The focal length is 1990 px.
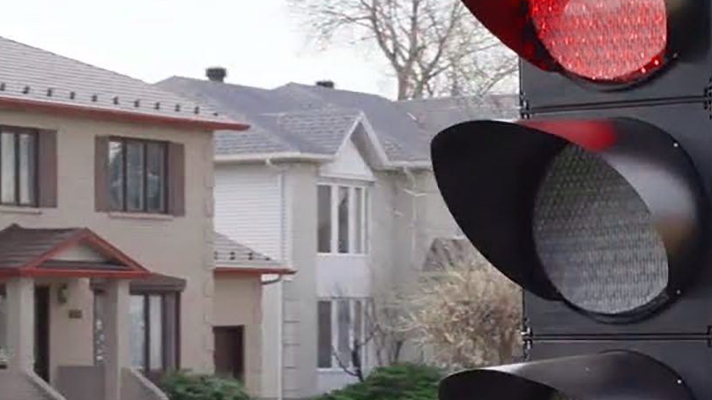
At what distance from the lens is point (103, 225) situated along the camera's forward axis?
3983 cm

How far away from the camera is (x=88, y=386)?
125ft

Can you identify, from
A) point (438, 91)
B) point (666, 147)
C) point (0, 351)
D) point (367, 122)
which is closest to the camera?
point (666, 147)

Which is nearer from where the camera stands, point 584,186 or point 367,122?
point 584,186

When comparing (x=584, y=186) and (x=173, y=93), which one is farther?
(x=173, y=93)

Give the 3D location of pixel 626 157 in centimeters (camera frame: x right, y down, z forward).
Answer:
(42, -7, 310)

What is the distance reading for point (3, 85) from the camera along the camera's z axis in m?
37.6

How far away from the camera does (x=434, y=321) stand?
4171 centimetres

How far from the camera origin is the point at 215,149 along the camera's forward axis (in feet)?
167

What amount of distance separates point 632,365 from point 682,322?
102 millimetres

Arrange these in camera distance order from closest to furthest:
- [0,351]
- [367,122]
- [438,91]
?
1. [0,351]
2. [367,122]
3. [438,91]

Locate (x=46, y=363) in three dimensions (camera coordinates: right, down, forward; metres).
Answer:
(-5.94, 3.14, 38.09)

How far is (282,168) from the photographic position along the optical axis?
49963mm

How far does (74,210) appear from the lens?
39.1m

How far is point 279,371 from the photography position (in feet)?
161

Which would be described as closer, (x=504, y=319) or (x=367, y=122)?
(x=504, y=319)

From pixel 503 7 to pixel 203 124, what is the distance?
38631 mm

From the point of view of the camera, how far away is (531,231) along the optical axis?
332 cm

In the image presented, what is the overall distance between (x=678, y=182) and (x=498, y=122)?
305 mm

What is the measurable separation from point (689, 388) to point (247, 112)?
50015 millimetres

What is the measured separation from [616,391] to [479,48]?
50.7 m

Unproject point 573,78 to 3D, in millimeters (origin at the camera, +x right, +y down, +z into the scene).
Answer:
(359, -201, 3303)

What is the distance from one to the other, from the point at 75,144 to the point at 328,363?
14.1 m
